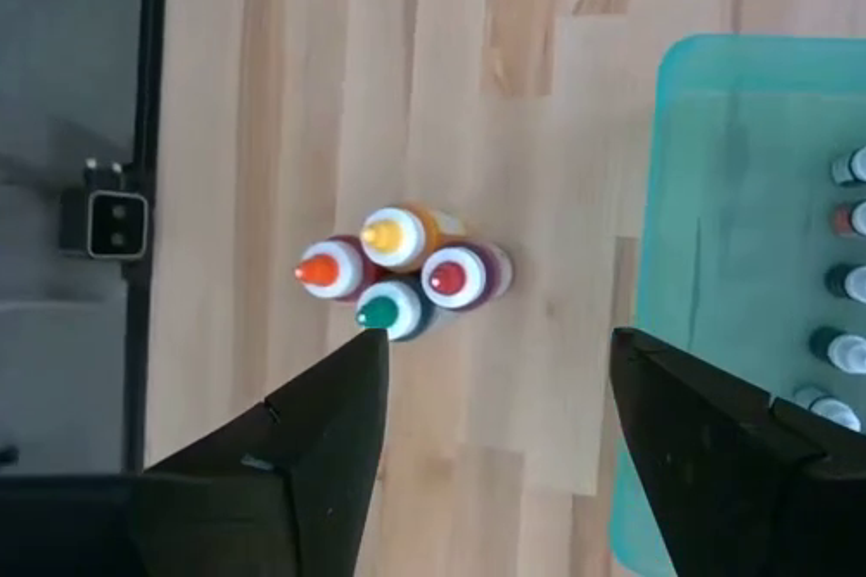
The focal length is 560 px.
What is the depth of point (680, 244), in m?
0.32
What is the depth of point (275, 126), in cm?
37.7
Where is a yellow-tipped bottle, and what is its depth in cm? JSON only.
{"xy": [405, 230], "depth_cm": 25.5}
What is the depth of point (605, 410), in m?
0.33
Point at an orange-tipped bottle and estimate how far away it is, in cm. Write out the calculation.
Pixel: (336, 272)
Edges: (314, 244), (358, 295)
Size in the image = sqrt((358 - 314)**2 + (295 - 244)**2) = 67 px
Real size ~ 3.2 cm
Distance = focal length * real size / size in the image = 560 * 3.2 / 67 = 26.7 cm
